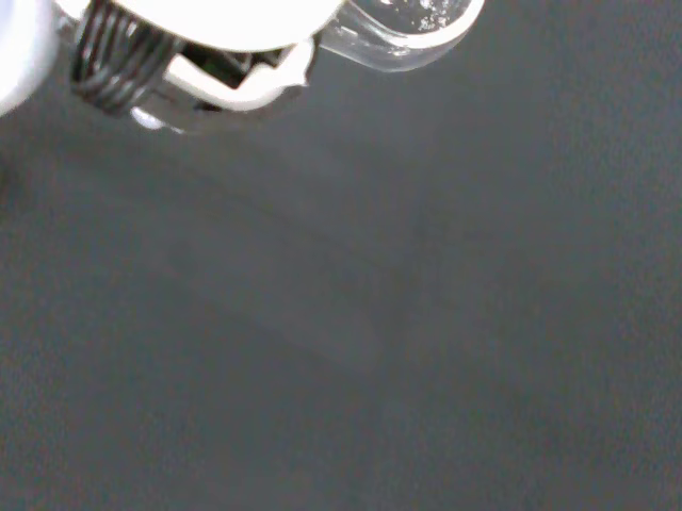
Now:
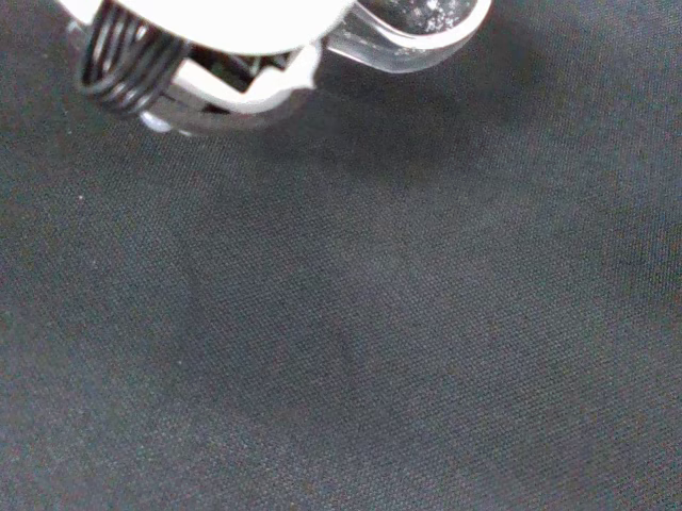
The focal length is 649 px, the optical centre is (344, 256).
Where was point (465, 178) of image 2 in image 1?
[303, 229]
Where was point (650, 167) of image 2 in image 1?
[374, 239]
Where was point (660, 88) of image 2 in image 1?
[386, 207]
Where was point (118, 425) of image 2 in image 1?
[158, 301]
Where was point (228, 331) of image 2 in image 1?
[202, 274]
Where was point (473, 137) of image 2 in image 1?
[309, 213]
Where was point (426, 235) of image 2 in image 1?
[284, 250]
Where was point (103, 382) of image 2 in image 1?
[153, 285]
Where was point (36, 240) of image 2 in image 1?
[129, 223]
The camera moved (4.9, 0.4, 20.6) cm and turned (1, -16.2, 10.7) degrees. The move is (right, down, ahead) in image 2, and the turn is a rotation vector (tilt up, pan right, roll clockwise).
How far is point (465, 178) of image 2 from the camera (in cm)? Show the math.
Match in image 1: (303, 229)
Lens distortion: small
With the camera's turn undone = (303, 229) rotated by (-1, 16.2, -10.7) degrees = (484, 231)
Parallax in y = 231 − 178 = 53 px
Pixels from centre = 231 − 256 = -25 px
Depth = (focal length × move down − pixels from centre × move ahead) ÷ parallax = (649 × 0.4 − (-25) × 20.6) ÷ 53 = (259.6 − (-515)) ÷ 53 = 774.6 ÷ 53 = 14.6 cm
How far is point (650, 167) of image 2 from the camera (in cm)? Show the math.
Match in image 1: (374, 239)
Lens distortion: small
With the camera's turn undone = (374, 239) rotated by (-1, 16.2, -10.7) degrees = (561, 226)
Parallax in x = 561 − 650 = -89 px
Pixels from centre = 561 − 344 = 217 px
Depth = (focal length × move right − pixels from centre × move ahead) ÷ parallax = (649 × 4.9 − 217 × 20.6) ÷ (-89) = (3180.1 − 4470.2) ÷ (-89) = -1290.1 ÷ (-89) = 14.5 cm
